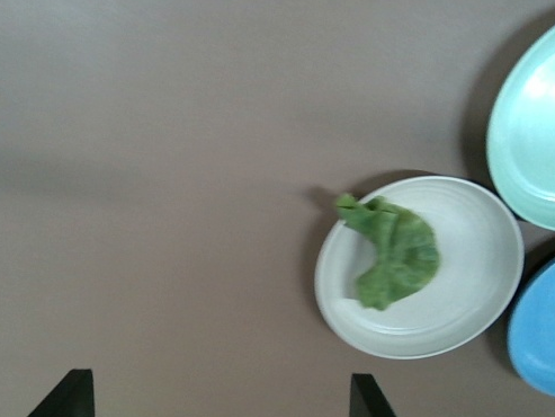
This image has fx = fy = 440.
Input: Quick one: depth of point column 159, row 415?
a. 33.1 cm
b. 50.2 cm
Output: b.
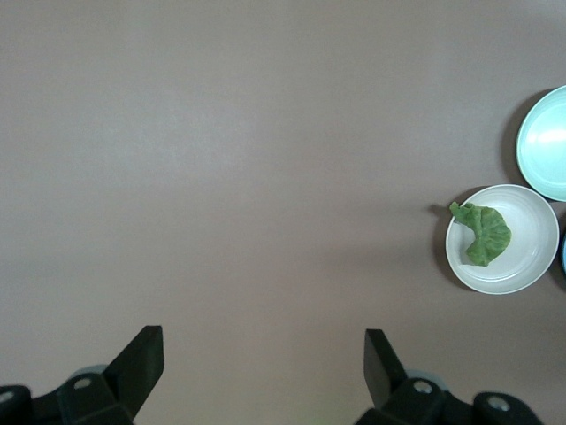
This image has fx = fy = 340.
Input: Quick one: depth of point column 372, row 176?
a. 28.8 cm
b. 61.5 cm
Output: b.
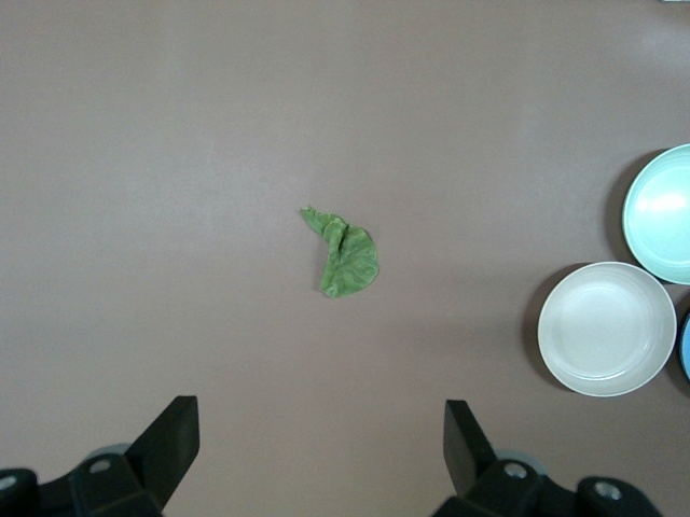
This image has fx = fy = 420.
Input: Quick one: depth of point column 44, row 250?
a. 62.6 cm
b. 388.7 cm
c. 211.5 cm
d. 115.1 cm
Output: a.
